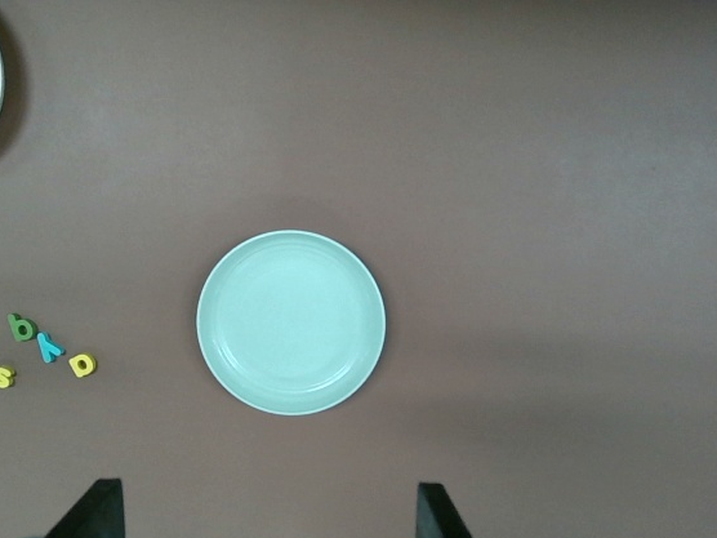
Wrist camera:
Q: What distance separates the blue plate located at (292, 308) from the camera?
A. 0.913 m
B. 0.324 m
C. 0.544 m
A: C
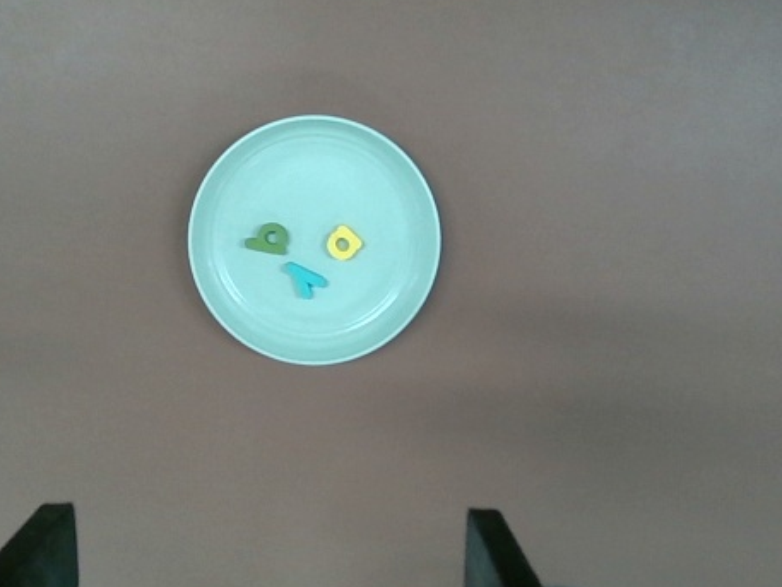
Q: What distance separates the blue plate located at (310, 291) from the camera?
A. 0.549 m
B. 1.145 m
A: A
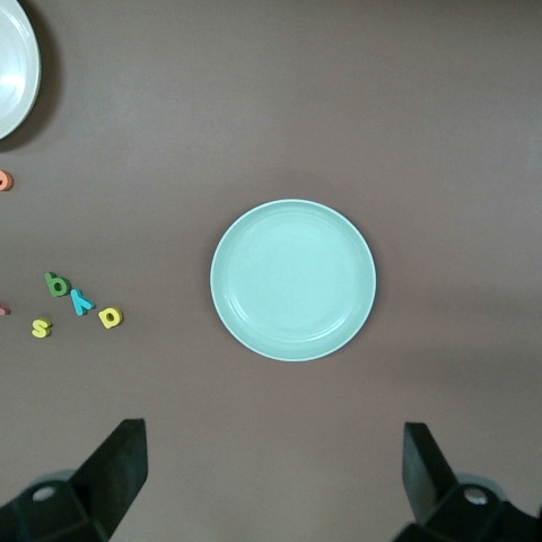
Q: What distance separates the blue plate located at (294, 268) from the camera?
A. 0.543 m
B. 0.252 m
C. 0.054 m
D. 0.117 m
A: A
